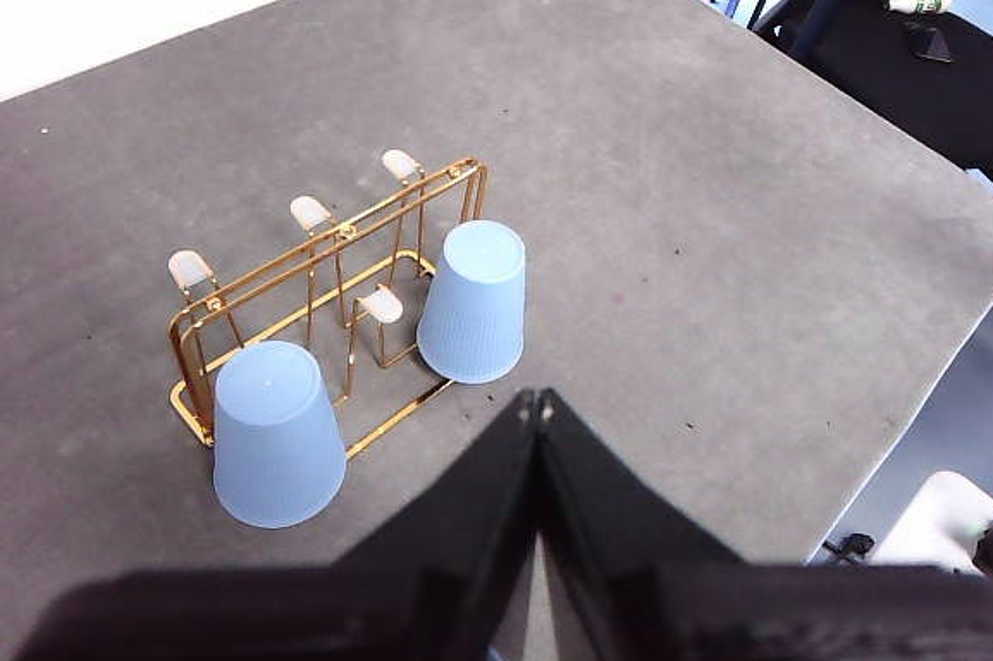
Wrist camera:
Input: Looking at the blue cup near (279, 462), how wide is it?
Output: Around 7.4 cm, I'd say.
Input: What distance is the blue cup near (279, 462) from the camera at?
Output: Roughly 45.9 cm from the viewpoint.
